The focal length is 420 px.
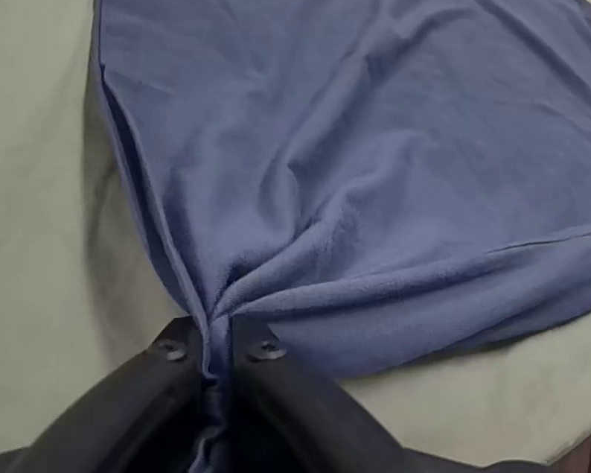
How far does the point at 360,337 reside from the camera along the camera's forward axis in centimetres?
13.7

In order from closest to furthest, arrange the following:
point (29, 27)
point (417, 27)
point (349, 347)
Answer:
point (349, 347) < point (29, 27) < point (417, 27)

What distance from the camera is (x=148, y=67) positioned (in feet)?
0.728

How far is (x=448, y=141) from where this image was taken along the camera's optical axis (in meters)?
0.267

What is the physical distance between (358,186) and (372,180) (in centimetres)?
1.2

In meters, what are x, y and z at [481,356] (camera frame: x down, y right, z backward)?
(0.060, 0.090, -0.192)

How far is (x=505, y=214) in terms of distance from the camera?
25.3cm

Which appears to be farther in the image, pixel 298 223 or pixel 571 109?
pixel 571 109

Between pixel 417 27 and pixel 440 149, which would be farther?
pixel 417 27

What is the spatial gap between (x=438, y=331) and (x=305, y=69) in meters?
0.181

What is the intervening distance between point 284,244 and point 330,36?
178 millimetres

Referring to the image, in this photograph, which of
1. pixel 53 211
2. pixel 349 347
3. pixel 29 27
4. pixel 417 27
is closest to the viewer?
pixel 349 347

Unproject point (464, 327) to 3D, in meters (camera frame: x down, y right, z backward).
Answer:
(0.040, 0.071, -0.169)

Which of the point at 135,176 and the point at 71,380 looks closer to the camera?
the point at 71,380

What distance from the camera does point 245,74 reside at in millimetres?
241

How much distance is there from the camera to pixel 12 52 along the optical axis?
19.7 cm

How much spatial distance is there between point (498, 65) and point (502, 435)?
0.297m

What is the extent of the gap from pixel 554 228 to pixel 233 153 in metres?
0.219

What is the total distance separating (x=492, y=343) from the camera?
7.08 inches

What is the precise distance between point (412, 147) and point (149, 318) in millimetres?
178

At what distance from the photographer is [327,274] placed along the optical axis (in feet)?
0.592

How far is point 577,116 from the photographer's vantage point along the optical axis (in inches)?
13.41

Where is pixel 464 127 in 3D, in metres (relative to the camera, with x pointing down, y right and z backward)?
(-0.070, 0.122, -0.280)
